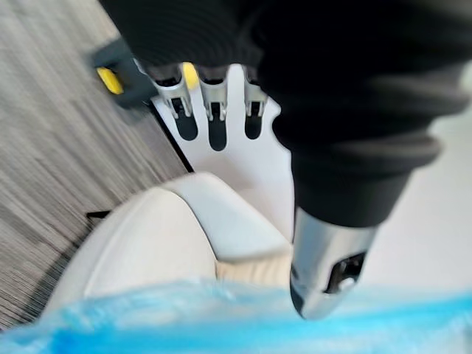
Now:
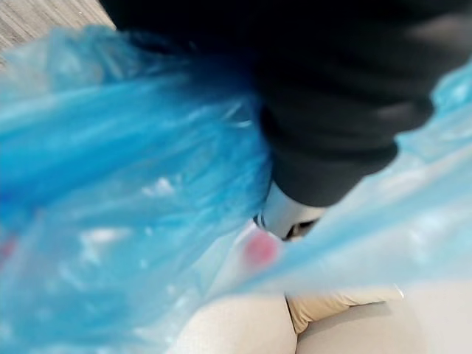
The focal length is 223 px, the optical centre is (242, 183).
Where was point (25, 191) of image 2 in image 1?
out of view
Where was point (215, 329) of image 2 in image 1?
out of view
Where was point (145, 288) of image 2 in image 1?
out of view
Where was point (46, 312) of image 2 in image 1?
out of view
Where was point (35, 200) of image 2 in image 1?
out of view
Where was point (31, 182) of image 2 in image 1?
out of view
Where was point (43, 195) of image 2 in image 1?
out of view
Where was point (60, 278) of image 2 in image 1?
out of view
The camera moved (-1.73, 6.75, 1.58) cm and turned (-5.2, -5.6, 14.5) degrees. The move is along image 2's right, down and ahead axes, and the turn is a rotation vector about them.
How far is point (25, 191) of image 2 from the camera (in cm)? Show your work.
Match in image 1: out of view, so can't triangulate
Depth ≈ 10.0 cm
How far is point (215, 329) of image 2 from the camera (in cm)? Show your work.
Match in image 1: out of view, so can't triangulate
Depth ≈ 43.6 cm
